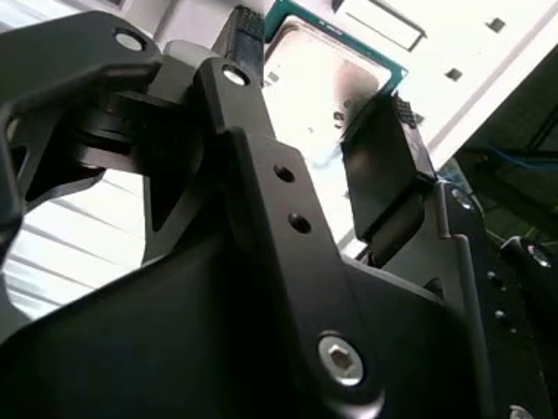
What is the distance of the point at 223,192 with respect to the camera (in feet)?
0.310

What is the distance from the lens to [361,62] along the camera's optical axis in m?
0.147

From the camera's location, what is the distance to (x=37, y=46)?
0.305 ft

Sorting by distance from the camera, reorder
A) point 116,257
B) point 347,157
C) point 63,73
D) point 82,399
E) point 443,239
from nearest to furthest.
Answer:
point 82,399
point 63,73
point 443,239
point 347,157
point 116,257

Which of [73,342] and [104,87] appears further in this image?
[104,87]

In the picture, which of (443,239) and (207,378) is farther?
(443,239)

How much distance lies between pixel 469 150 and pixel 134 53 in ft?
4.450

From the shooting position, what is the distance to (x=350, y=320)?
0.075m

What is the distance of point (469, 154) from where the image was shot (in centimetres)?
138.7

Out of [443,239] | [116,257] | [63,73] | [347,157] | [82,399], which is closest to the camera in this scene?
[82,399]

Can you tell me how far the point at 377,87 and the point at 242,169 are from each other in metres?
0.074

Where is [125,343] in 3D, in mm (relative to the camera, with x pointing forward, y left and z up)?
(65, 17, -15)

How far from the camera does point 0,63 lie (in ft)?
0.279

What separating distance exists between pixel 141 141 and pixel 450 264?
0.062 m

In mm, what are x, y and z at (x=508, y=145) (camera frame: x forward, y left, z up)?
(1382, -547, 152)

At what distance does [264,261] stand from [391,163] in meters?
0.074

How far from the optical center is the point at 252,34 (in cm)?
13.9

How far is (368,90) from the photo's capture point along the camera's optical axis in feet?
0.498

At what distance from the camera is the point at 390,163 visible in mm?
142

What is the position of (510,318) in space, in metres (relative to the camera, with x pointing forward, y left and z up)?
(0.095, -0.038, -0.018)

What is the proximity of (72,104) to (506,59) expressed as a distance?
13.58 inches

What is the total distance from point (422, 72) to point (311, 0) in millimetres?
91

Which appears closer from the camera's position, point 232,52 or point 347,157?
point 232,52
